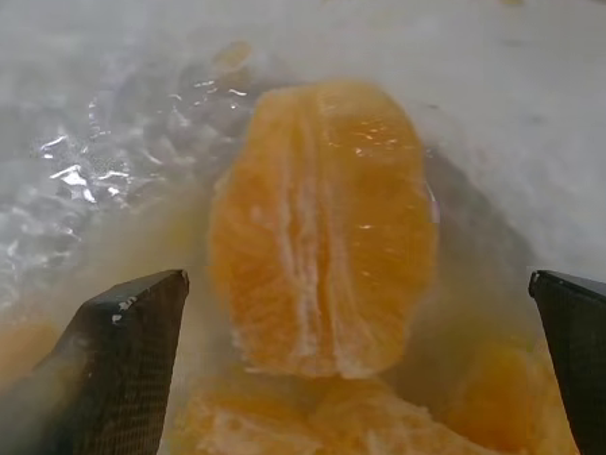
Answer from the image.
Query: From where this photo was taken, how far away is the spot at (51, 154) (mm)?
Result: The camera is 121 mm from the spot at (51, 154).
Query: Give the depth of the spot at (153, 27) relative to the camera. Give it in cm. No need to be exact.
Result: Roughly 13 cm from the viewpoint.
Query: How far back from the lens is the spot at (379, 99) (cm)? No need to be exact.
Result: About 11 cm.
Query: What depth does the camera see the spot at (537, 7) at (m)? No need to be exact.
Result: Around 0.13 m.
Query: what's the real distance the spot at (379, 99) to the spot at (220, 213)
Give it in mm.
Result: Around 40 mm, point to point.
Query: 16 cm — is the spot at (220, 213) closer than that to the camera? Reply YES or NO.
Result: YES.
